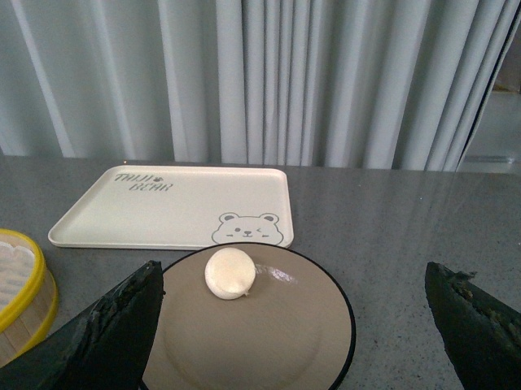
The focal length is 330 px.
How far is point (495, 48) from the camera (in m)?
0.584
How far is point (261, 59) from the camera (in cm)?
61.7
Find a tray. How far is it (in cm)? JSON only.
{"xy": [138, 206], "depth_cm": 57.7}
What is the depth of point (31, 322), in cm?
32.6
